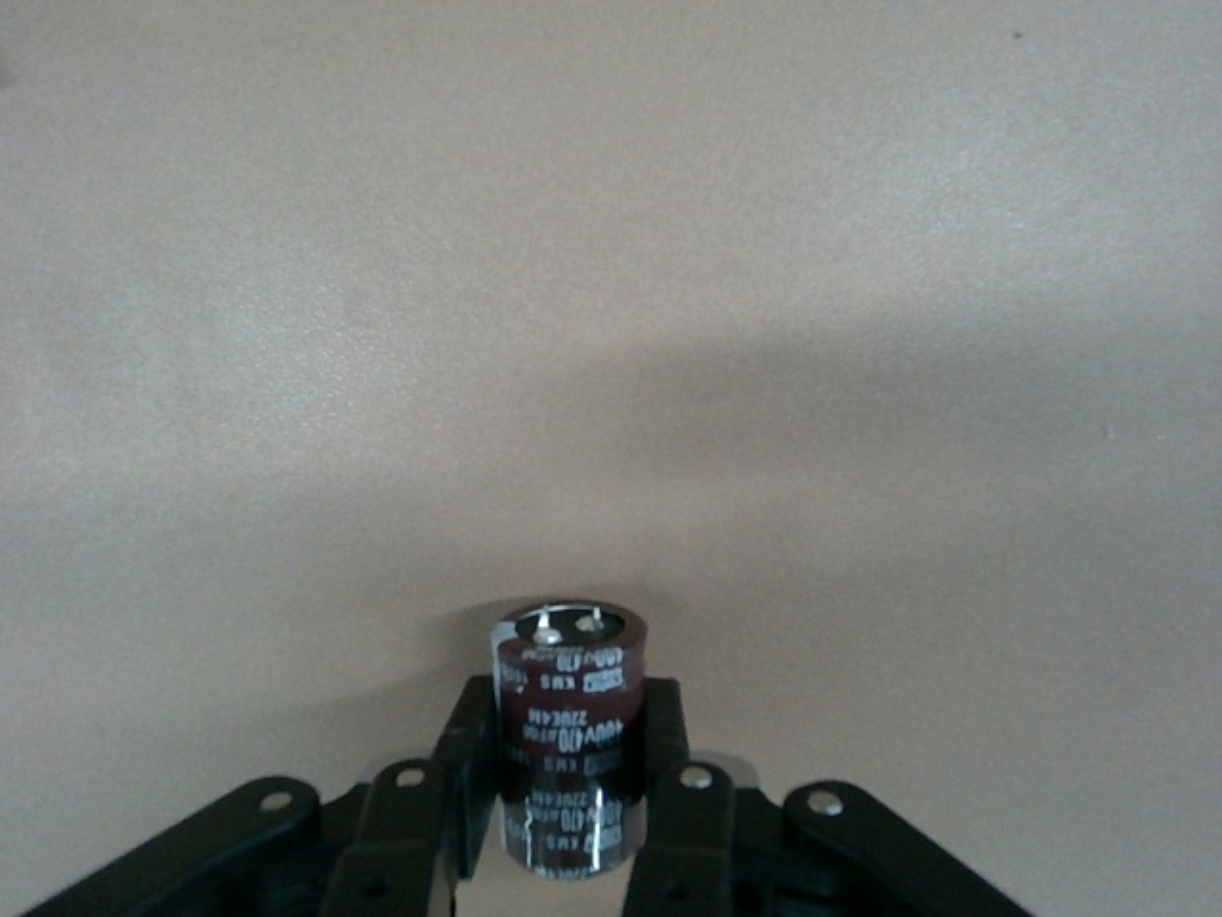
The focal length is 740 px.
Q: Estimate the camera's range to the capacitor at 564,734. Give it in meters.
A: 0.127 m
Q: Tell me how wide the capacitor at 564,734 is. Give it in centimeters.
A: 2.6 cm
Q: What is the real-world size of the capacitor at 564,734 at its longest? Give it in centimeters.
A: 4.9 cm
